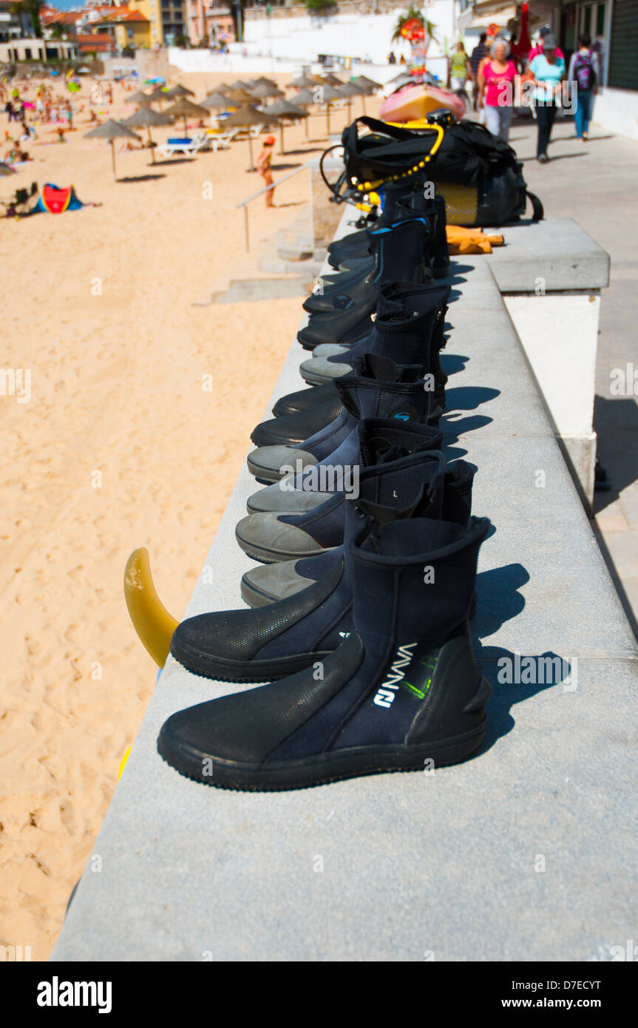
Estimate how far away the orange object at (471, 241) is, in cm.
557.4
